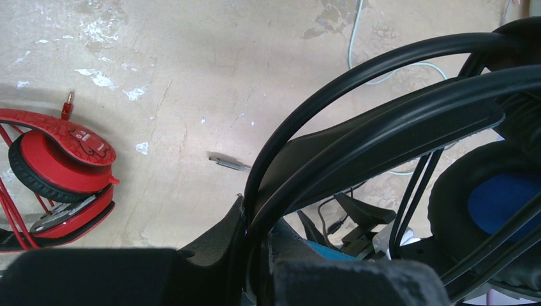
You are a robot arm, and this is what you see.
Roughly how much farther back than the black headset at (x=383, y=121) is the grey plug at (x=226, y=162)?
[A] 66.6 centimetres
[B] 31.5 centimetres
[B]
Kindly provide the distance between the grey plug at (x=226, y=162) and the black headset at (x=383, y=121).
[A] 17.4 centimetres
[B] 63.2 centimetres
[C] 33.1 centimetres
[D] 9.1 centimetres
[C]
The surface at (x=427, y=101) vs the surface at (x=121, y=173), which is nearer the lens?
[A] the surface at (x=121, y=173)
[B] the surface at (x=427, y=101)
[B]
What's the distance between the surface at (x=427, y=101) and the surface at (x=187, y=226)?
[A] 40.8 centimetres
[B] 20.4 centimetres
[A]
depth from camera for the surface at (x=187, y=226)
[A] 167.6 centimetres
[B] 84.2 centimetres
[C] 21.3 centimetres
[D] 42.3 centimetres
[D]
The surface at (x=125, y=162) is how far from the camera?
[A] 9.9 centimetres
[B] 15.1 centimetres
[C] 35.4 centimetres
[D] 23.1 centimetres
[C]
